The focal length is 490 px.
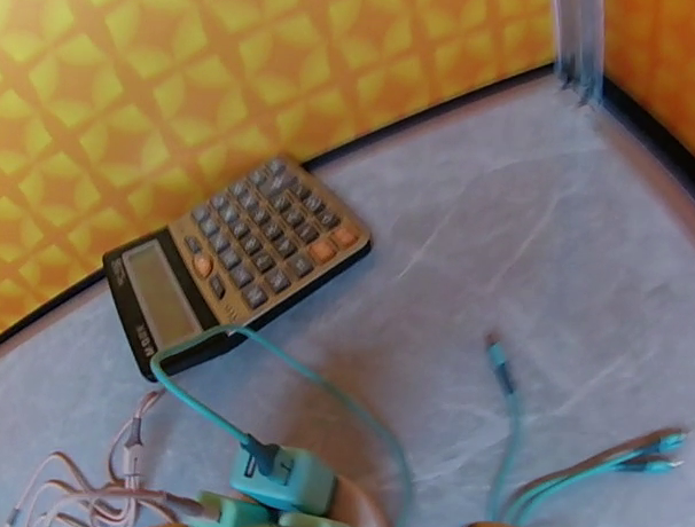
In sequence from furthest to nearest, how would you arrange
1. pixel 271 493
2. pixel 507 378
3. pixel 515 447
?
pixel 507 378
pixel 515 447
pixel 271 493

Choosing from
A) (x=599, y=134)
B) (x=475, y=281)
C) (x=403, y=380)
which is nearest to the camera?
(x=403, y=380)

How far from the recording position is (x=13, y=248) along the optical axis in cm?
38.8

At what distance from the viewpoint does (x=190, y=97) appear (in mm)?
357

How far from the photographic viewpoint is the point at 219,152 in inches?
15.93

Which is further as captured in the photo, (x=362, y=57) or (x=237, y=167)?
(x=237, y=167)

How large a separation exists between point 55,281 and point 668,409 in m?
0.543

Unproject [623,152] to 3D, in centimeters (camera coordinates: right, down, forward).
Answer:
(22.6, -9.3, 33.7)

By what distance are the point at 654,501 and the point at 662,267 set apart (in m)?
0.154

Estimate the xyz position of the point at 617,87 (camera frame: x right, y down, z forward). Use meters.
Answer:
(0.271, -0.179, 0.398)

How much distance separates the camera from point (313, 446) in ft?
0.918

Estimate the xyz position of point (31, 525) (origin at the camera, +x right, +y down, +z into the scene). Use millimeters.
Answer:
(-268, 219, 293)

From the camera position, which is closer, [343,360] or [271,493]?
[271,493]

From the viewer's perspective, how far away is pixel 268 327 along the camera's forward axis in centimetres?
33.8

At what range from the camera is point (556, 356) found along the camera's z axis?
10.51 inches

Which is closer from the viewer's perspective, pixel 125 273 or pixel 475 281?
pixel 475 281

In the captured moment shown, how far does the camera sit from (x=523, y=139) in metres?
0.373

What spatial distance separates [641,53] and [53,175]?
0.532 metres

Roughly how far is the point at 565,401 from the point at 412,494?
0.103 metres

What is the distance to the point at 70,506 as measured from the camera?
29.5cm

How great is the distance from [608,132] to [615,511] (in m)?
0.298

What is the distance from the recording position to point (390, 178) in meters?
0.388

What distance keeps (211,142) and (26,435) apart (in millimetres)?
320
